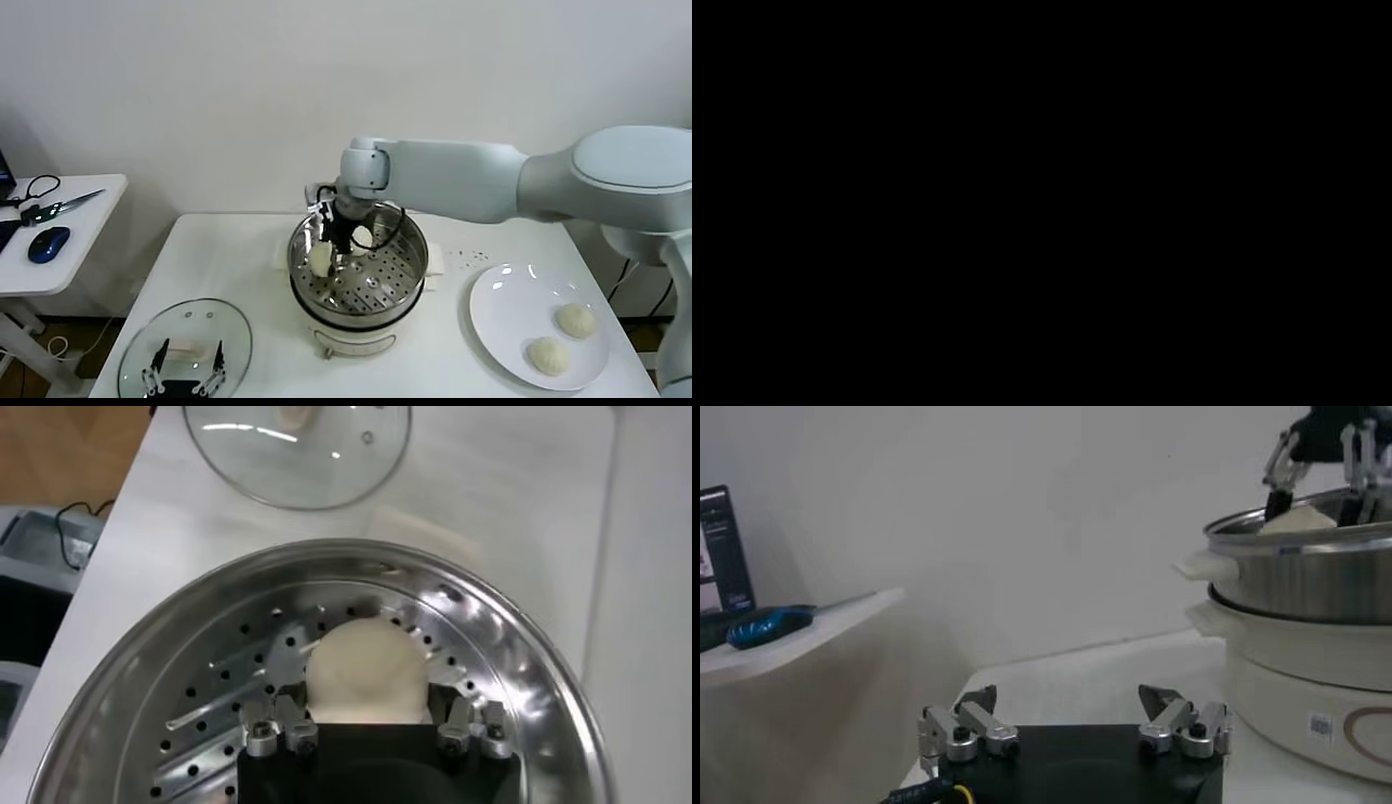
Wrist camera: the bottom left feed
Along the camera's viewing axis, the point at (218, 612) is 24.2 cm out.
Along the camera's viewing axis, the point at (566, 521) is 48.1 cm out.
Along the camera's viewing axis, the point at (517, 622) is 20.8 cm out.
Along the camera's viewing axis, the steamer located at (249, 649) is 25.0 cm out.
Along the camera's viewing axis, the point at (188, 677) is 23.7 cm out.
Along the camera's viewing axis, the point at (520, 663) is 22.2 cm out.
